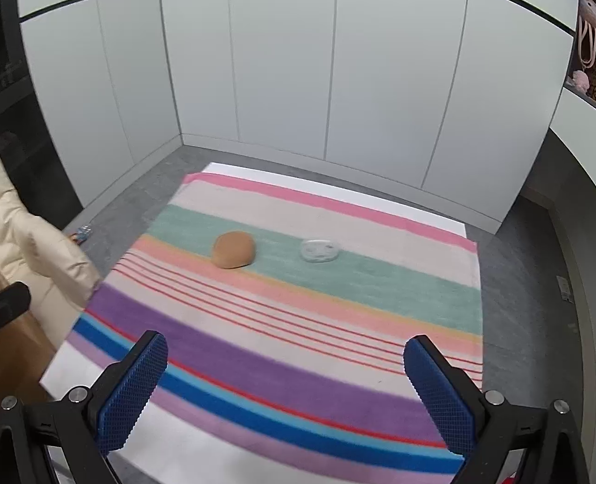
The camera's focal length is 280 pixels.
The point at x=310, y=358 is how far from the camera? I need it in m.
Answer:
Roughly 0.315 m from the viewpoint.
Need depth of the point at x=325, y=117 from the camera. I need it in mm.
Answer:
About 1154 mm.
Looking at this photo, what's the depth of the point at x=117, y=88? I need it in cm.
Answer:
98.9 cm, roughly.
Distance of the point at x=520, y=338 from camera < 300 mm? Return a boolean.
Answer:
false
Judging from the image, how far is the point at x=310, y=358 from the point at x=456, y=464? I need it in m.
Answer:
Around 0.234 m, point to point.
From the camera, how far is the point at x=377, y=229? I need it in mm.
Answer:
Approximately 467 mm.
